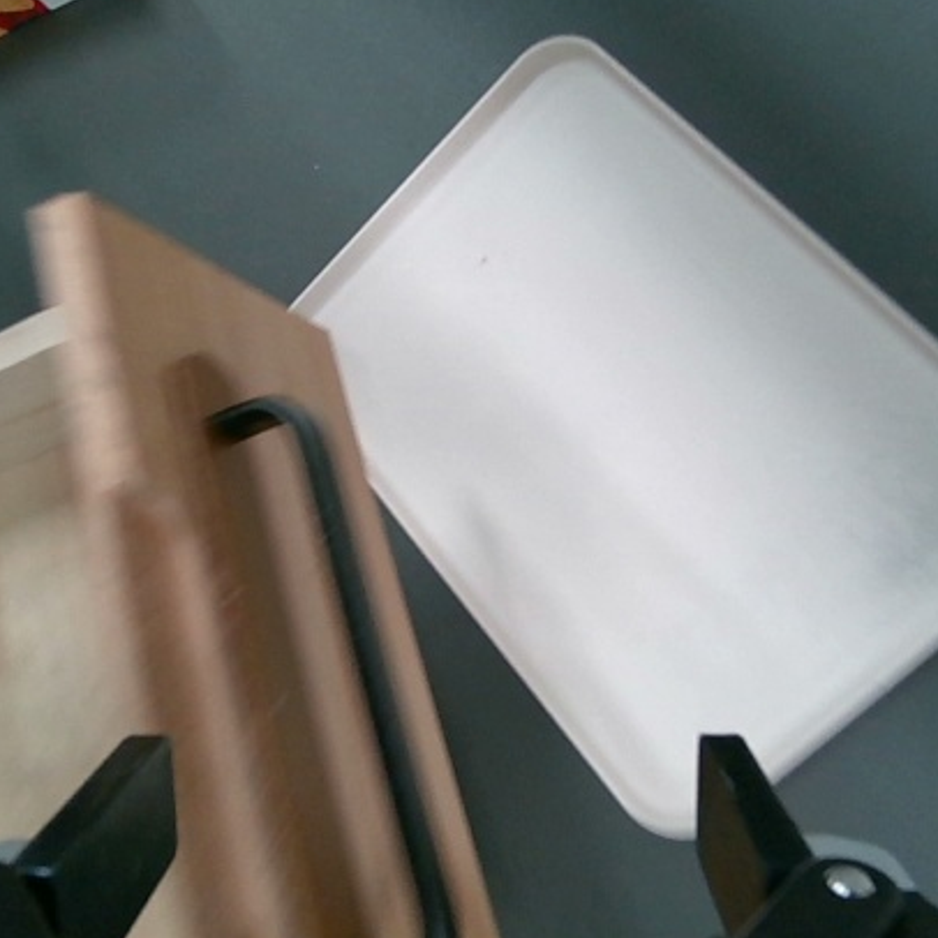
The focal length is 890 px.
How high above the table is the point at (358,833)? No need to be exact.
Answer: Its height is 11 in.
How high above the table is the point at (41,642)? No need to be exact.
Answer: Its height is 9 in.
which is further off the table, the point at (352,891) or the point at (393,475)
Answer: It's the point at (352,891).
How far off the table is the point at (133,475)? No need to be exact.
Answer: Its height is 13 in.
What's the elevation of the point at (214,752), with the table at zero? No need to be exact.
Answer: It's 13 in up.
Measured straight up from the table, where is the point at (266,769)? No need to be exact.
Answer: It's 12 in up.
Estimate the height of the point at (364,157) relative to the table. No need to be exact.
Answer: Its height is 0 in.
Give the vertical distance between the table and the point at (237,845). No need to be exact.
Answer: Its height is 13 in.
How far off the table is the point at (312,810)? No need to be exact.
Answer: Its height is 12 in.
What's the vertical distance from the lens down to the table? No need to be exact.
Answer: The camera is at 19 in.
